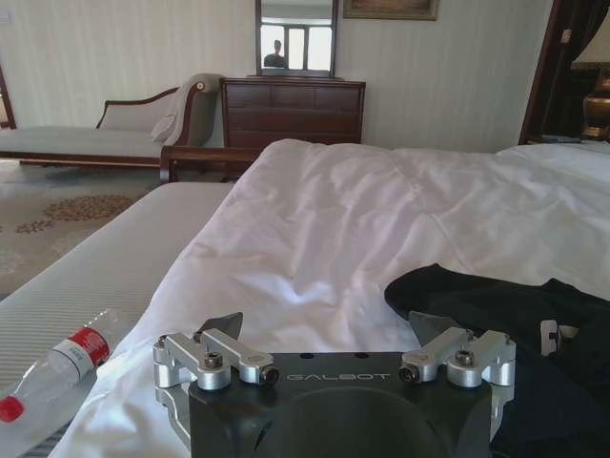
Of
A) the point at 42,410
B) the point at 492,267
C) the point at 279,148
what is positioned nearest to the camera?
the point at 42,410

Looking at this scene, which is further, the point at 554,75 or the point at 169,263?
the point at 554,75

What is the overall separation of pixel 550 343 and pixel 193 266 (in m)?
0.442

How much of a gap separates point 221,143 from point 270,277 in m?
3.177

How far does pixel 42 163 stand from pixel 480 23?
415.3 centimetres

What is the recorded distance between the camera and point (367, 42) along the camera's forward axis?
3.273 metres

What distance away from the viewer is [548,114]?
3.283 meters

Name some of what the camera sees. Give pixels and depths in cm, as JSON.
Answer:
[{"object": "bottle", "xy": [67, 361], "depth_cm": 55.8}, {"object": "shirt", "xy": [505, 314], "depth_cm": 41.2}]

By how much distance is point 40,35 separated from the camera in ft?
10.782

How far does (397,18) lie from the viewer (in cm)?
319.5

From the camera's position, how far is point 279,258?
605 mm

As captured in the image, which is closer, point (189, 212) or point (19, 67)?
point (189, 212)

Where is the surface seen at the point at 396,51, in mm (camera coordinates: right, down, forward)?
(792, -1615, 3296)

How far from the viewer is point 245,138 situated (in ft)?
10.271

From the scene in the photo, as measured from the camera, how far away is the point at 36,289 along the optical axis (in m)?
0.835

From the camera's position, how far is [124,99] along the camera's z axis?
347.7cm

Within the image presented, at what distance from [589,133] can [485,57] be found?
1.384 meters

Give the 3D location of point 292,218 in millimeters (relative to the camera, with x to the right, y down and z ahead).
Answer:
(-29, -33, 768)
